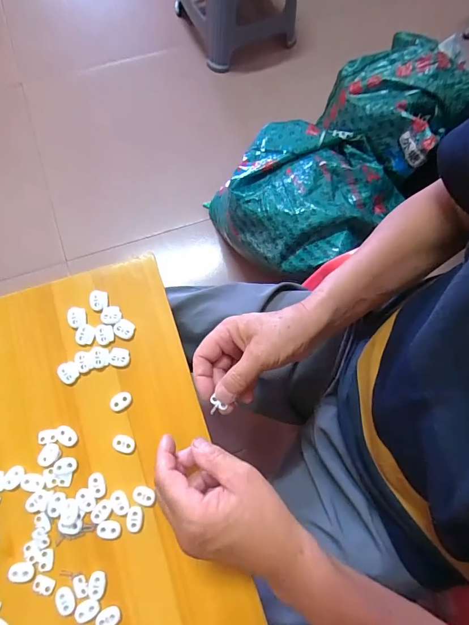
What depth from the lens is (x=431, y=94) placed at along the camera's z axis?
2.382 feet

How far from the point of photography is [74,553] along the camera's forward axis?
34.2 centimetres

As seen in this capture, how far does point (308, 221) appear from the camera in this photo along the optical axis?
0.682 meters

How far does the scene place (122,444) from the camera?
0.363m

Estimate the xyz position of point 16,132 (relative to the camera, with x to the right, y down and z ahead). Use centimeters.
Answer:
(-63.9, -52.9, 103.2)

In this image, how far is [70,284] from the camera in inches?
15.74

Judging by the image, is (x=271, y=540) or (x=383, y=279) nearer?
(x=271, y=540)

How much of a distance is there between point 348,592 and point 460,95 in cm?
89.0

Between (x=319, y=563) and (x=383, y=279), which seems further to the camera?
(x=383, y=279)

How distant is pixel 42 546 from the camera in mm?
342

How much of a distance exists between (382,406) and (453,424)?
8.5 cm

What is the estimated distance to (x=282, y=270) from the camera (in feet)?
2.400

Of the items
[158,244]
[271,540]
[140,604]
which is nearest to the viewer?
[271,540]

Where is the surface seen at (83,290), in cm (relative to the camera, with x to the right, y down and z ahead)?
(-17.1, -2.5, 39.9)

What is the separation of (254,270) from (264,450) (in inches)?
19.12

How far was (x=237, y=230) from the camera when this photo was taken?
772 millimetres

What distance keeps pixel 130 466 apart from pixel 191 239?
30.37 inches

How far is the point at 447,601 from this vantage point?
1.262ft

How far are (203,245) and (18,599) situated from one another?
86.6 centimetres

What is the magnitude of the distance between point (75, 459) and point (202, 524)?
16.7 centimetres

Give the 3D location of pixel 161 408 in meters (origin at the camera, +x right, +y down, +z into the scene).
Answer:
(-0.079, 0.103, 0.378)

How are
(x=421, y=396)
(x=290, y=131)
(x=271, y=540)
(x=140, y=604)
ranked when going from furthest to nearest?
(x=290, y=131) → (x=140, y=604) → (x=421, y=396) → (x=271, y=540)

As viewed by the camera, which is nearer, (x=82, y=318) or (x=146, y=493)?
(x=146, y=493)
